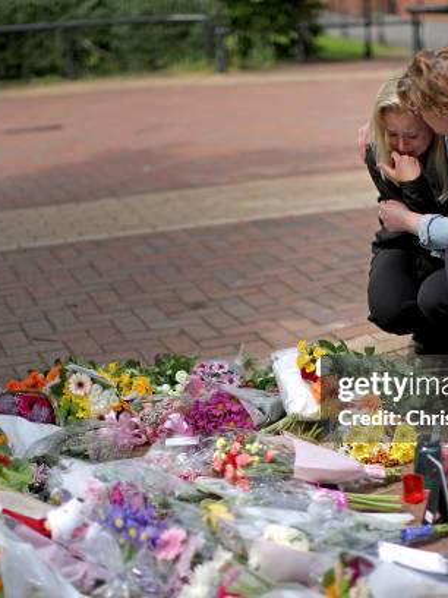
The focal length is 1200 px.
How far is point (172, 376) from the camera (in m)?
4.473
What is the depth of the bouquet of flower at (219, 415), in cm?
400.8
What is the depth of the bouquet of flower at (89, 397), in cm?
425.0
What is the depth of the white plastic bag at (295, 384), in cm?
404.7
